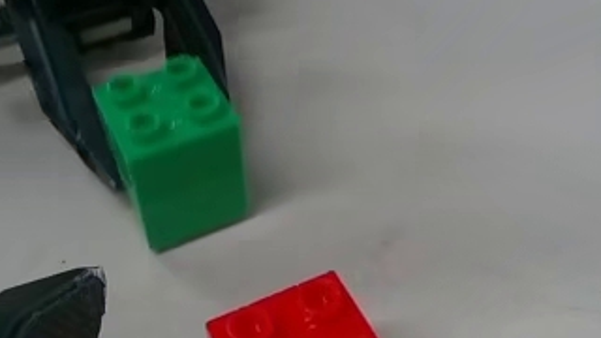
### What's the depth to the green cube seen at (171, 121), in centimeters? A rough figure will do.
20 cm

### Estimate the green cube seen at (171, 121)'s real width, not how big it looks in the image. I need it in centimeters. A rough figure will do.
3 cm

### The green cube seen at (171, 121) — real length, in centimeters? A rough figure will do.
5 cm

